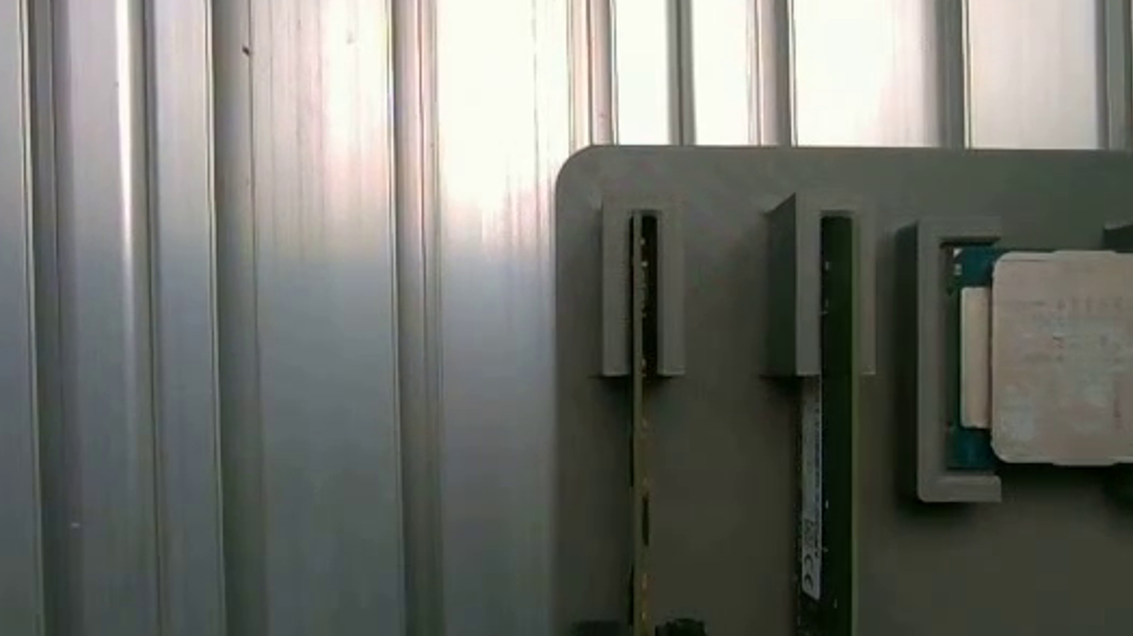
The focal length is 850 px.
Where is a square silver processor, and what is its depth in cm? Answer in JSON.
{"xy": [1092, 360], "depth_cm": 17.0}
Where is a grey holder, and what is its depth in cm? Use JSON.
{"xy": [727, 496], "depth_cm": 18.2}
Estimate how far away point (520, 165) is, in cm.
18.8
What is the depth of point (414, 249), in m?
0.189
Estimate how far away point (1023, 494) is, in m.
0.183
